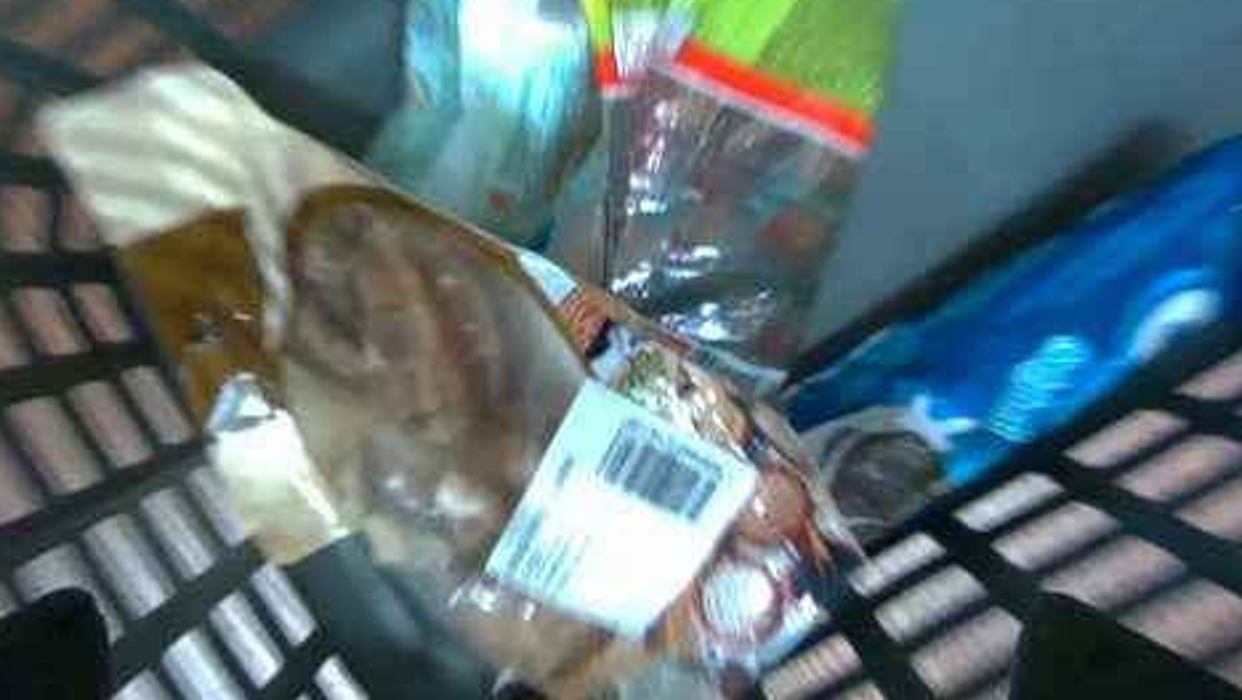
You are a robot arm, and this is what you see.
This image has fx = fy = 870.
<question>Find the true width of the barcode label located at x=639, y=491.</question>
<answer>~4.2 centimeters</answer>
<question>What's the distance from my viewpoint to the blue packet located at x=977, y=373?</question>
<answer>~23.3 centimeters</answer>
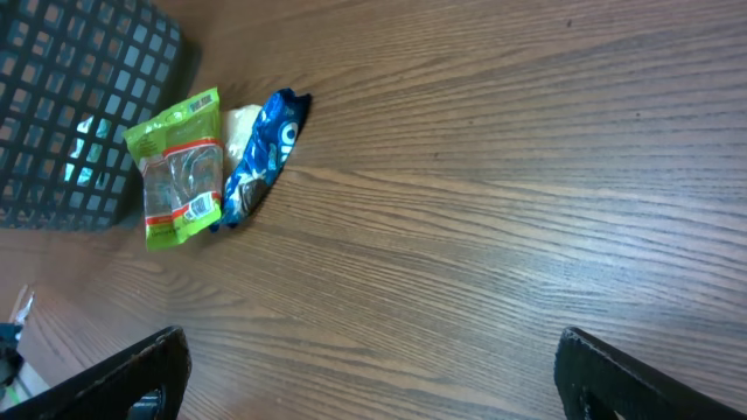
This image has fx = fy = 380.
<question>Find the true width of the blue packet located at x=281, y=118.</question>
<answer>~4.5 centimeters</answer>
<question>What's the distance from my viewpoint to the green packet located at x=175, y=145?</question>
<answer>~46.2 centimeters</answer>
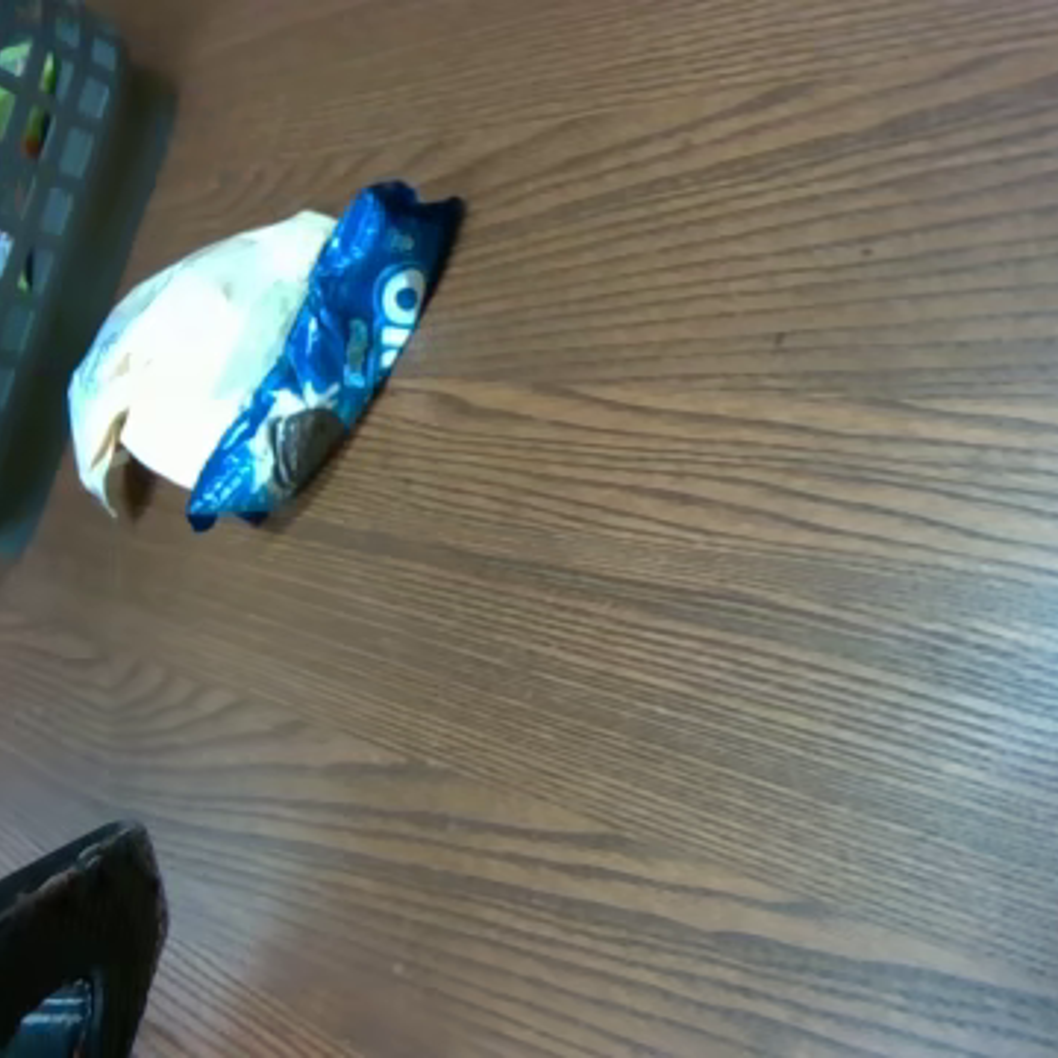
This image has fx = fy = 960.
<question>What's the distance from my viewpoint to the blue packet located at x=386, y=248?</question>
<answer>~41.6 centimeters</answer>
